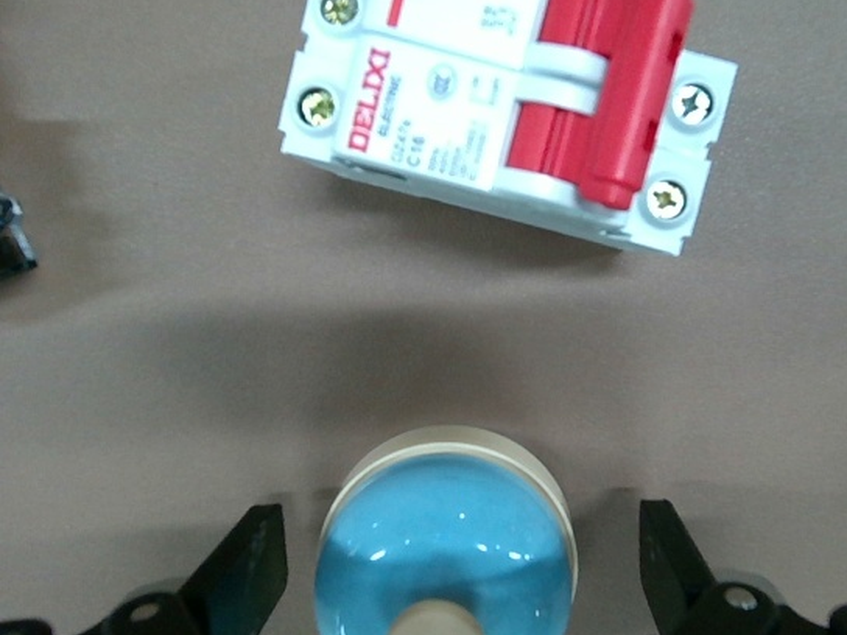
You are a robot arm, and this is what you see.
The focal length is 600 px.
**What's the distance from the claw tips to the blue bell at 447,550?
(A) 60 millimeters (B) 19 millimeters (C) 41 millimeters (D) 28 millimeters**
C

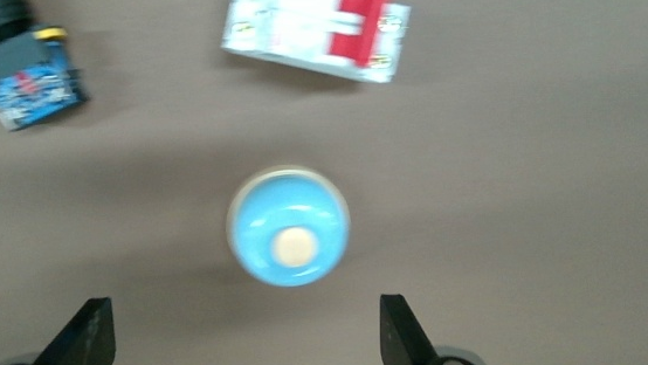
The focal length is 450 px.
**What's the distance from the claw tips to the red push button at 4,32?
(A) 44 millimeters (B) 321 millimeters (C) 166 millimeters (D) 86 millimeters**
C

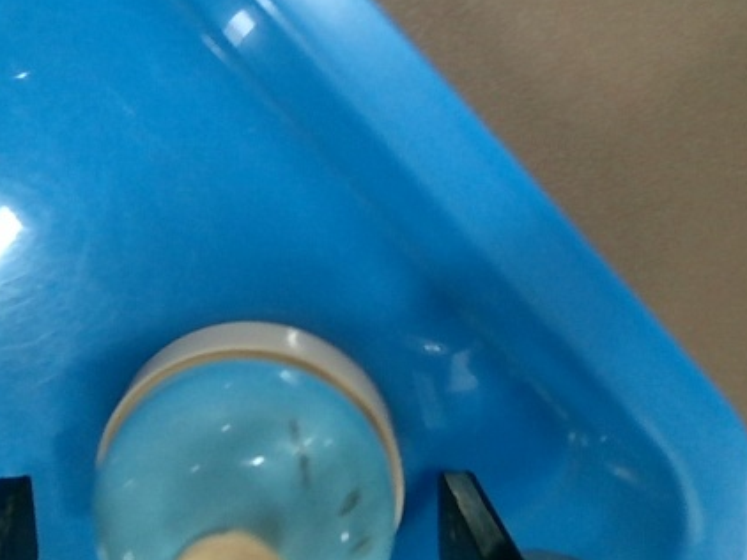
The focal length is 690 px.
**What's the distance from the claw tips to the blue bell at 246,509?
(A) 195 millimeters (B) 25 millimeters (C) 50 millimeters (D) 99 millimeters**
C

